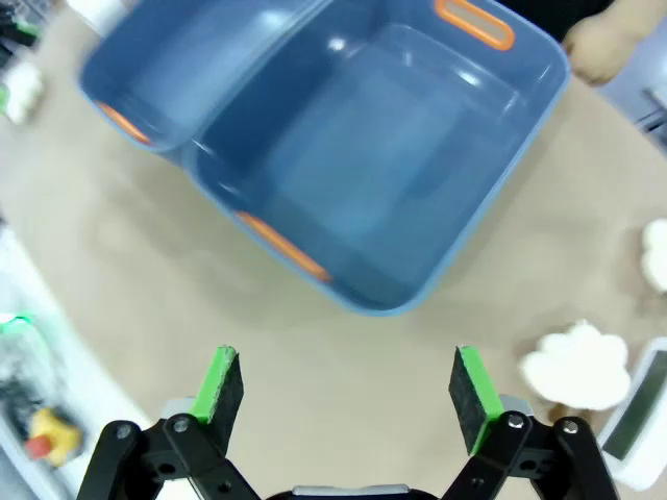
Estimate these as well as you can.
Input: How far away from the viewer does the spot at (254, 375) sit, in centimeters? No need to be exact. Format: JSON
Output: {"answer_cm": 33}
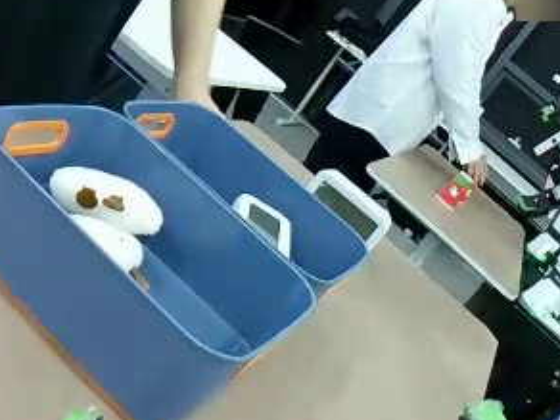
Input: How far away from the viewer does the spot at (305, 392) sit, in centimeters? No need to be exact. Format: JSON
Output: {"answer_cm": 65}
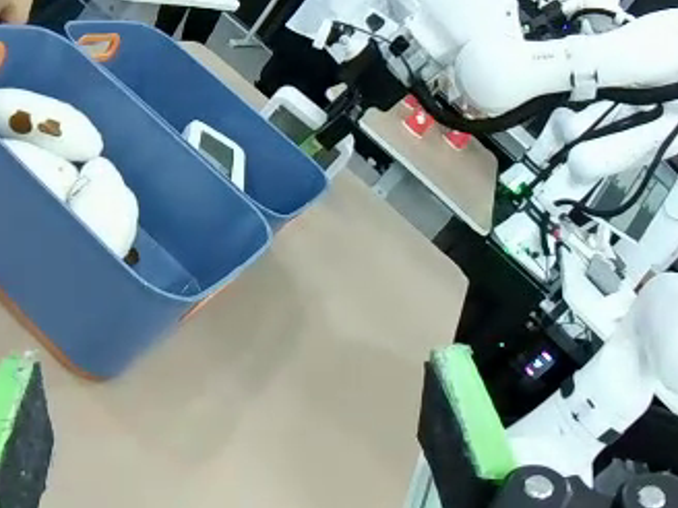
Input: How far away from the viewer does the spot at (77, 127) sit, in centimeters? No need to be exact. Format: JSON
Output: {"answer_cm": 55}
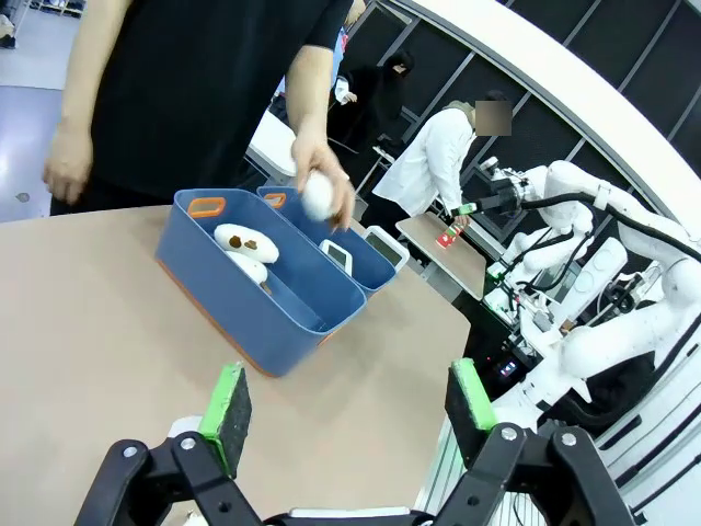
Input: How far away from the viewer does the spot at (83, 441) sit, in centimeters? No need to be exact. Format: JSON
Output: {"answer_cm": 27}
